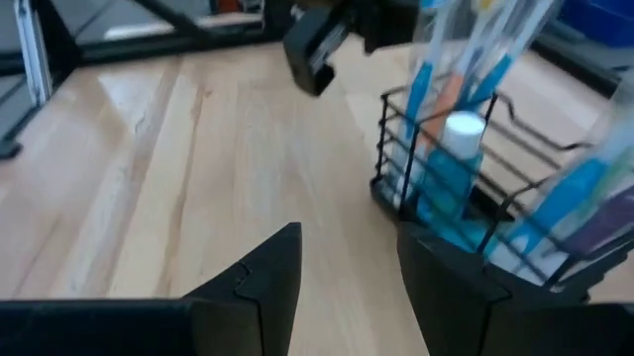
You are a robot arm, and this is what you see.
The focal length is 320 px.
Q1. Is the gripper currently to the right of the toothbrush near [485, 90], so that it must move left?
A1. No

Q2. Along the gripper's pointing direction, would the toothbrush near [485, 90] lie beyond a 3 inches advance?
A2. Yes

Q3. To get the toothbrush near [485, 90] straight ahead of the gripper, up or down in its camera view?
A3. up

